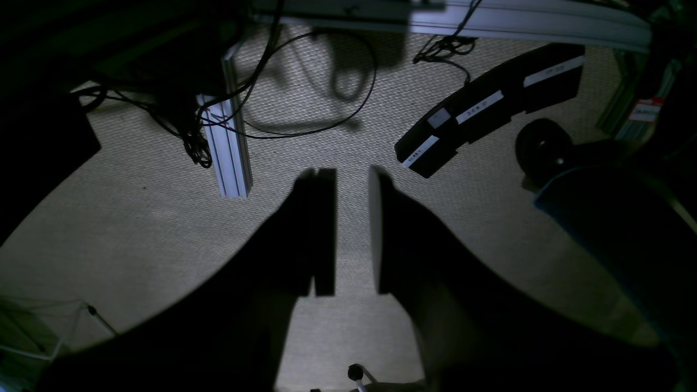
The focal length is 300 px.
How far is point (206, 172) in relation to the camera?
25.47 inches

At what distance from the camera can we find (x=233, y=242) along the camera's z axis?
2.573 feet

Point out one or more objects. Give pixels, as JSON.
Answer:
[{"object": "aluminium profile", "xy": [228, 147]}]

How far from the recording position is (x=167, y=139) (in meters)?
0.596

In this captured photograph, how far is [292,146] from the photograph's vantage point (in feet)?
2.025
